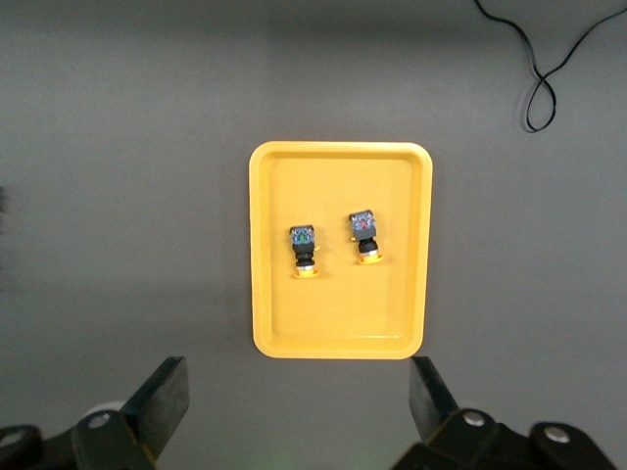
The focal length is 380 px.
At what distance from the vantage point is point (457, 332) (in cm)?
61.8

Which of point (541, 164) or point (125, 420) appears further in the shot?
point (541, 164)

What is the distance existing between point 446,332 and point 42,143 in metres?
0.70

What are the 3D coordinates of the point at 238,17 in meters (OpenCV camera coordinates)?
(-0.112, -0.317, 0.544)

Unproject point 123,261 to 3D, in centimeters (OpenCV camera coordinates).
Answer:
(-31.1, 4.1, 61.0)

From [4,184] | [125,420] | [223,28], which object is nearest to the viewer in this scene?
[125,420]

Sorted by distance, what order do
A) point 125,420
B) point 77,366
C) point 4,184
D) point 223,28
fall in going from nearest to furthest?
point 125,420 < point 223,28 < point 4,184 < point 77,366

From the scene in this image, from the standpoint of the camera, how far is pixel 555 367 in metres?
0.62

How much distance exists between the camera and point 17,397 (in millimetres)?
654

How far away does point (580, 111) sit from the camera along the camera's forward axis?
0.56 metres

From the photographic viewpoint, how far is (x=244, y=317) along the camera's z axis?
62.1cm

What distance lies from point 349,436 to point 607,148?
619 mm

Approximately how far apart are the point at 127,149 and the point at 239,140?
6.85 inches

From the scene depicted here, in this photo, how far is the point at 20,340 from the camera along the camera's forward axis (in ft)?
2.09

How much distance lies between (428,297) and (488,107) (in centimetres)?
30.3

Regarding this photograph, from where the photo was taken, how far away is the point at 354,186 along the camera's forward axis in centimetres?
58.0

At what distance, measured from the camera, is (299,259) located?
573 millimetres

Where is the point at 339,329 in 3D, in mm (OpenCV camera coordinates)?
(38, 152, 621)

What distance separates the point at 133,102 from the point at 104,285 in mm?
296

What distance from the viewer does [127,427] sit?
103 mm

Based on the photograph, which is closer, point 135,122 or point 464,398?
point 135,122

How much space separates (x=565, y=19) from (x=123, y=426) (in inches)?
27.38
